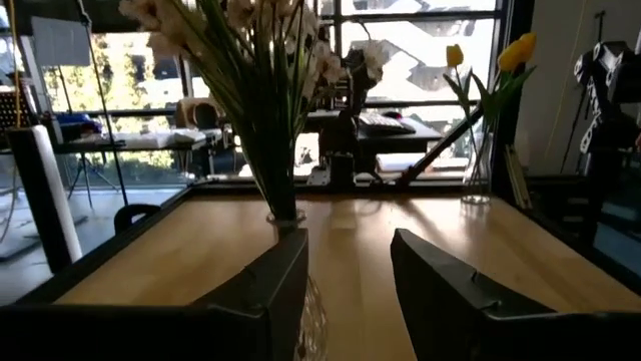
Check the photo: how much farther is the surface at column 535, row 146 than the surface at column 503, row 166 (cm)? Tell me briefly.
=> 192.5 cm behind.
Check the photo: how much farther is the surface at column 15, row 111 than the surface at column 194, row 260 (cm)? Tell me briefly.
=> 132.8 cm behind.
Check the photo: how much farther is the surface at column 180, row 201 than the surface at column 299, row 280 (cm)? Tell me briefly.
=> 65.1 cm behind.
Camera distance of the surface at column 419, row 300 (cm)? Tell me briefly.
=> Estimated at 8.8 cm.
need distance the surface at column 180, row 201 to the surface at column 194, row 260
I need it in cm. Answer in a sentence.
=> My estimate is 28.1 cm.
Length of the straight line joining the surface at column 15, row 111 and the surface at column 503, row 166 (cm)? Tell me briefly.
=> About 244.6 cm apart.
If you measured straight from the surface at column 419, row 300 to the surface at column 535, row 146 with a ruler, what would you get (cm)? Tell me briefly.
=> About 311.6 cm.
